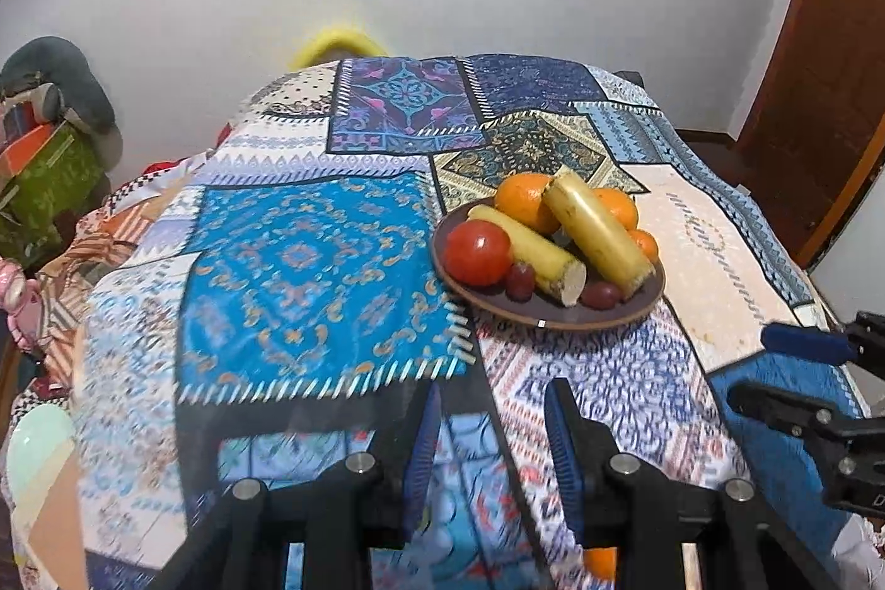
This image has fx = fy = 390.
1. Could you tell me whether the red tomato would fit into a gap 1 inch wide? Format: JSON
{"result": false}
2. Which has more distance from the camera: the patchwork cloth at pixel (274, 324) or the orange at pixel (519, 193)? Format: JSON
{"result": "orange"}
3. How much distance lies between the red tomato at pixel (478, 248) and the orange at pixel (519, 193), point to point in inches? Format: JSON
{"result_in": 3}
